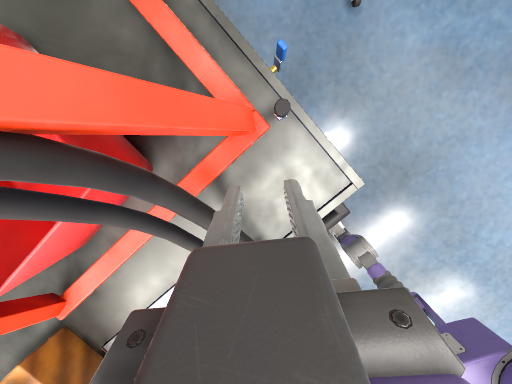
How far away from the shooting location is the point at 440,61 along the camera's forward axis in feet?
3.463

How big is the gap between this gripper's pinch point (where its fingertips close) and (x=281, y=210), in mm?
134

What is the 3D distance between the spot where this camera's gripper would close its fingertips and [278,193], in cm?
12.7

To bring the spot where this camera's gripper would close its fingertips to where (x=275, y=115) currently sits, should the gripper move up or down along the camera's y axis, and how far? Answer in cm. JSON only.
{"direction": "up", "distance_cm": 9.7}

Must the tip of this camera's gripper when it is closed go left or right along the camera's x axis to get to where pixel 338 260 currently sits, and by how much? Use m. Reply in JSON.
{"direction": "right", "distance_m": 0.027}

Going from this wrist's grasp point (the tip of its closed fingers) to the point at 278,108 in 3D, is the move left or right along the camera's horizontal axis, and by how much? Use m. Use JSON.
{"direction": "right", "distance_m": 0.020}

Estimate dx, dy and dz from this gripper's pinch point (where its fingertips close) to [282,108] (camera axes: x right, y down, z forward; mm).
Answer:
(24, -95, 69)

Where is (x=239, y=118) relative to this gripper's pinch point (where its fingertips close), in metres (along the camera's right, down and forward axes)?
(-0.024, -0.081, 0.060)

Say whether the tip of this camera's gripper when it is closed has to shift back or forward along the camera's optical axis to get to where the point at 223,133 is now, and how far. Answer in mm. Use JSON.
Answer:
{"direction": "forward", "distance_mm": 53}

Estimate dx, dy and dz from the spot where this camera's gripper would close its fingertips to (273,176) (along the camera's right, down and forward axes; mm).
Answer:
(18, -22, 120)

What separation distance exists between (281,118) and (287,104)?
0.029 metres

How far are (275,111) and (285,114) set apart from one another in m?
0.012

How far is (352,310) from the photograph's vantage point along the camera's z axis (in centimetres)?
5.4

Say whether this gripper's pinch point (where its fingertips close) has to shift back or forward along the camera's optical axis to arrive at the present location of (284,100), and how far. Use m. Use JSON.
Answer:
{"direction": "forward", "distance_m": 0.067}

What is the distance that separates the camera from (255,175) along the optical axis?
11.42 inches

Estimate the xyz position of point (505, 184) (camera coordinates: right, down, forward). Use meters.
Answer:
(1.372, -0.041, 1.143)

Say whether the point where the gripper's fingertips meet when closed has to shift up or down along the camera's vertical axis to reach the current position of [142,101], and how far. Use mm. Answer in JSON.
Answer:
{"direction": "up", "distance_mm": 56}

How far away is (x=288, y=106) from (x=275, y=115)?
1.17 inches

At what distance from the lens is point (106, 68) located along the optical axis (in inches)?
10.83

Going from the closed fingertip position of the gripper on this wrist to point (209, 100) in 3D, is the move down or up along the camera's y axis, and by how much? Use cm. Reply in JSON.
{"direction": "up", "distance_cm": 8.2}
